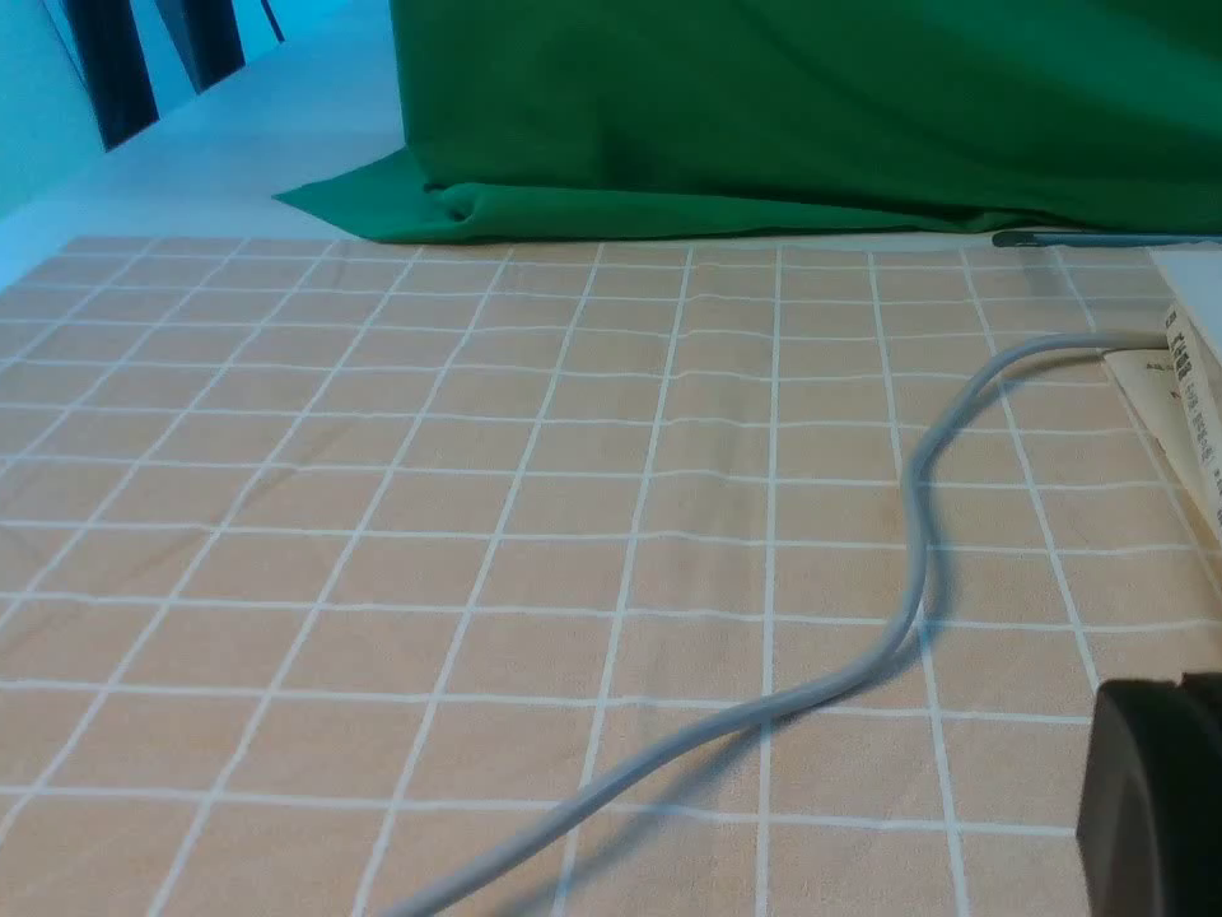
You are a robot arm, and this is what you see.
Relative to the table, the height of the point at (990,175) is 2.1 cm.
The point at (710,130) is 4.1 cm above the table.
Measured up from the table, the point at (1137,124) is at 5.1 cm.
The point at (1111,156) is 3.4 cm above the table.
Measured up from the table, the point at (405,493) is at 0.0 cm.
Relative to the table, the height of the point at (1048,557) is 0.0 cm.
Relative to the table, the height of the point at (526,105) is 5.4 cm.
